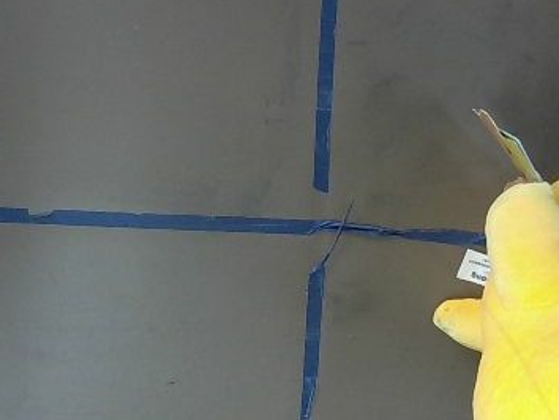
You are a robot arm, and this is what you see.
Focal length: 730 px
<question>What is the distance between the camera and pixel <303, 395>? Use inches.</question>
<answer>Estimated at 19.2 inches.</answer>
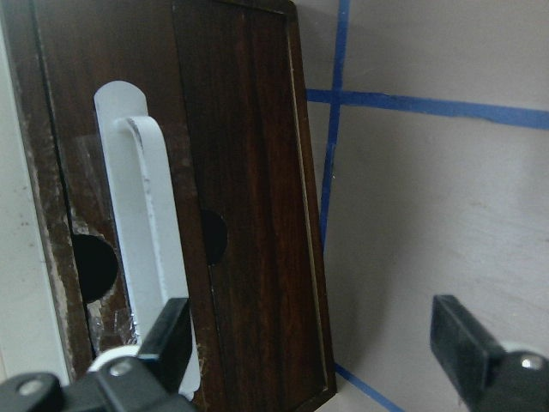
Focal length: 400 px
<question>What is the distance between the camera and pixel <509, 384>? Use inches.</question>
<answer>Estimated at 3.5 inches.</answer>
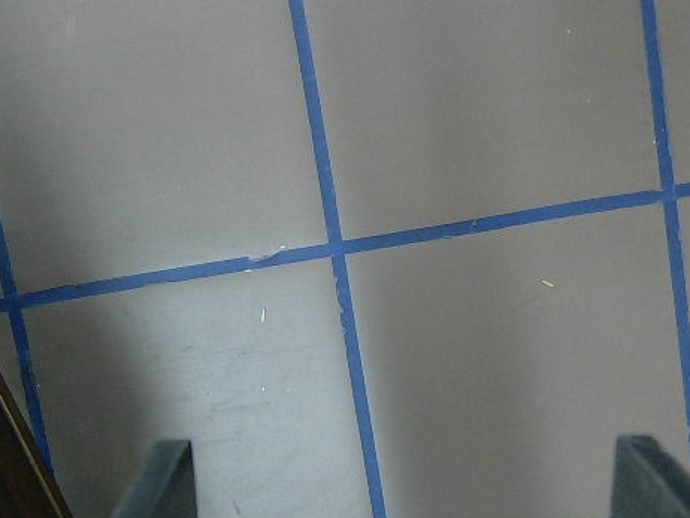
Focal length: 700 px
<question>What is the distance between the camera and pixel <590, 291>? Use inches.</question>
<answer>Estimated at 19.6 inches.</answer>
